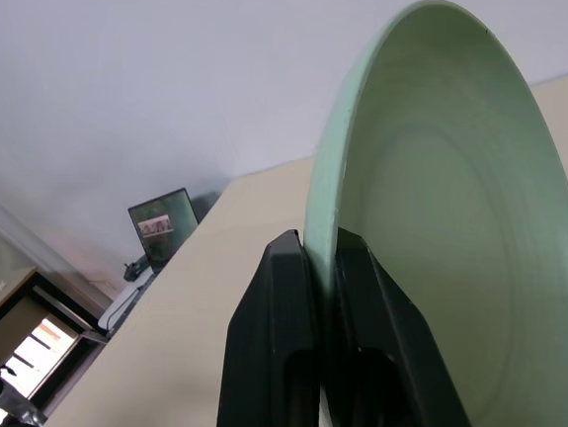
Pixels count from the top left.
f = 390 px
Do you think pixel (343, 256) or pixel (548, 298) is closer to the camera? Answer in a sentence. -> It looks like pixel (343, 256) is nearer.
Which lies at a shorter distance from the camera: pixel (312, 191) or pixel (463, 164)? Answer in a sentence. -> Pixel (312, 191) is closer.
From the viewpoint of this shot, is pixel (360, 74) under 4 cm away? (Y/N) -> N
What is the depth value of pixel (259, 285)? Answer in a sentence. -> I'd say 7.2 cm.
